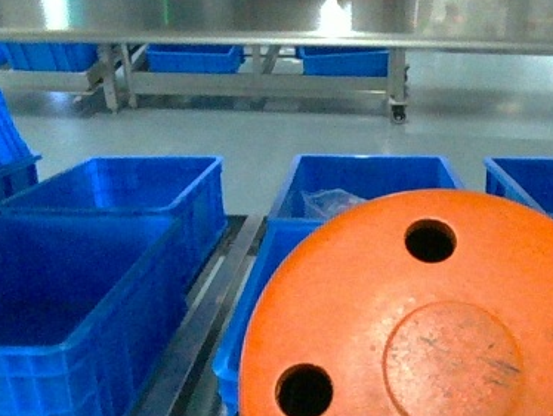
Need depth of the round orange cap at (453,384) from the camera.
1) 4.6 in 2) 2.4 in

2

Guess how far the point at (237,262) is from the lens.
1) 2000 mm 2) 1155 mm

2

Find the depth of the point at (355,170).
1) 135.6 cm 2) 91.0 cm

1

